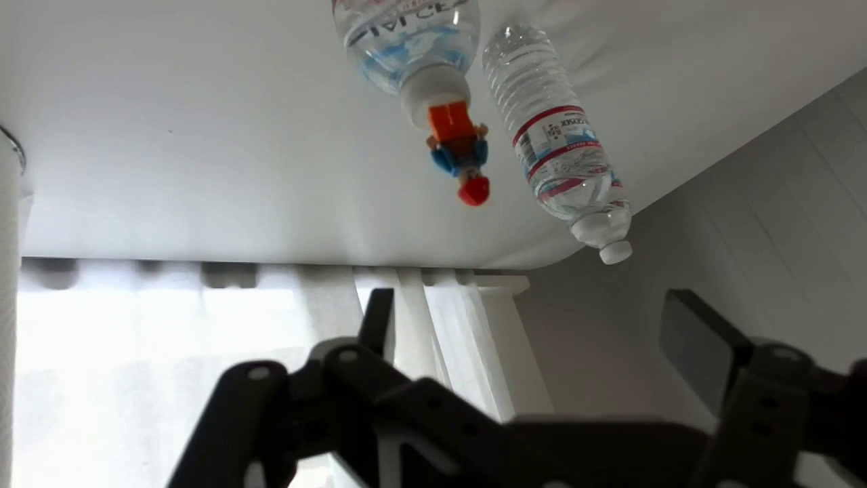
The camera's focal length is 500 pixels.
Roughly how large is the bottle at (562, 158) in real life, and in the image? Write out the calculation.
Physical size ≈ 22.7 cm
Endpoints: (498, 30), (615, 263)
Apparent size = √((615 - 498)² + (263 - 30)²) = 261 px
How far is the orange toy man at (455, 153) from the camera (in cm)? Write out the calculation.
Physical size ≈ 2.2 cm
Endpoints: (431, 154), (488, 153)
Apparent size = √((488 - 431)² + (154 - 153)²) = 57 px
Distance from the camera = focal length · physical size / apparent size = 500 · 2.2 / 57 = 19.3 cm
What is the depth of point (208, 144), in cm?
46.4
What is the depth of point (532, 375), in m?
0.95
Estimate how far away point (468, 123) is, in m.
0.19
